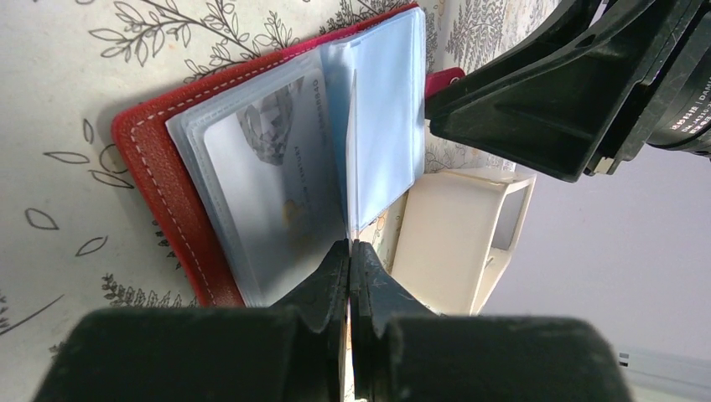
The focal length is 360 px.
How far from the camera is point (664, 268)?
2.090ft

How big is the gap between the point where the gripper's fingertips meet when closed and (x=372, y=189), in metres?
0.038

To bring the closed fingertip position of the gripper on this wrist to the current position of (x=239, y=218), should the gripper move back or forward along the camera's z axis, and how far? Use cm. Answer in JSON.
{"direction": "back", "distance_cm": 4.0}

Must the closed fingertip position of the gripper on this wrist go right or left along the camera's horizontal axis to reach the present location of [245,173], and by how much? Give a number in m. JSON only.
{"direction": "left", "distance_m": 0.031}

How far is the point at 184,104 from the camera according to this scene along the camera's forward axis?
0.091 m

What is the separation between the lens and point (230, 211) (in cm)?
10.5

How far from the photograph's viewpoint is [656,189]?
621mm

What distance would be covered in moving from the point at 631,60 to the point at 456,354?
19.2 cm

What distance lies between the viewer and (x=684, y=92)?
17.3 cm

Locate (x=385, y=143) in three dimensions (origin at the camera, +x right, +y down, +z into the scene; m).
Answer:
(0.013, -0.030, 0.174)

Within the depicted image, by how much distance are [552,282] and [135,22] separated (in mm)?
830

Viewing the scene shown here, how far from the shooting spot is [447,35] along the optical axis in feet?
0.774

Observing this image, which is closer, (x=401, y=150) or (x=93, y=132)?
(x=93, y=132)

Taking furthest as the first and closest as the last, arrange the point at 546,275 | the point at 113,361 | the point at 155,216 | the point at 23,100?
the point at 546,275
the point at 155,216
the point at 23,100
the point at 113,361

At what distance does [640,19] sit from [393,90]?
0.113m

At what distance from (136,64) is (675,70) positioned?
0.698ft

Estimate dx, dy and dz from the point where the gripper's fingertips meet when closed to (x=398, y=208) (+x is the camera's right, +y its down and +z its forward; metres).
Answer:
(0.030, -0.017, 0.093)

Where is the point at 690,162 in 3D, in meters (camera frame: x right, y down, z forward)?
(0.551, -0.069, 0.590)

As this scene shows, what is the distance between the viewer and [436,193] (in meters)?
0.228

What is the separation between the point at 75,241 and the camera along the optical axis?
81 millimetres

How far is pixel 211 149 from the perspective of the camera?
0.095 meters

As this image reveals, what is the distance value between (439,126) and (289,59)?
4.04 inches

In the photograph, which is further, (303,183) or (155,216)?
(303,183)

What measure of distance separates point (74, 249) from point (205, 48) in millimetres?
59

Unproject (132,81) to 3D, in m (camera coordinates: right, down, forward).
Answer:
(-0.052, -0.028, 0.082)

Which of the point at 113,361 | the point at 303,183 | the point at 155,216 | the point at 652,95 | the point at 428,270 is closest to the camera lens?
the point at 113,361

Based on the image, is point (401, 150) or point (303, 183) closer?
point (303, 183)
